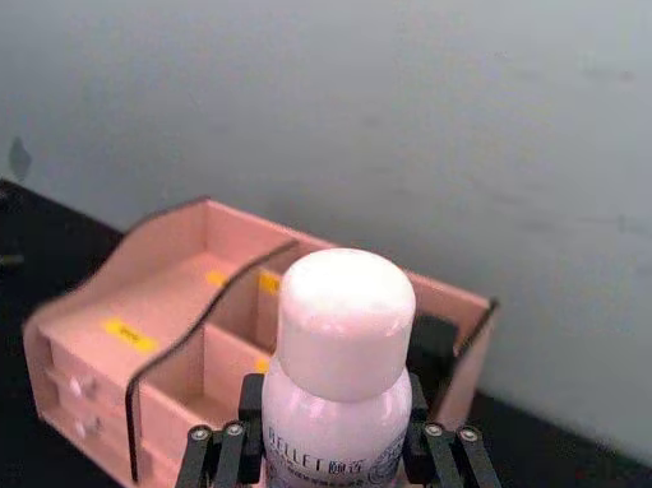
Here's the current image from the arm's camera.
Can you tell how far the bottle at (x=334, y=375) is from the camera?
Maybe 11.5 centimetres.
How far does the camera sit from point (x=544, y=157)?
Roughly 39.3 centimetres from the viewpoint.
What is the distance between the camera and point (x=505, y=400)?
I'd say 47.8 centimetres.
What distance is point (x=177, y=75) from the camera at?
It's about 55.9 centimetres away.
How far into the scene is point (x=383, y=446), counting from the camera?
About 12.6 centimetres from the camera.
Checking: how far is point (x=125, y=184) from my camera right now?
67.0 centimetres from the camera.
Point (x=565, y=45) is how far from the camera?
36.1 centimetres or so.
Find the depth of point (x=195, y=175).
The depth is 59.4 centimetres.
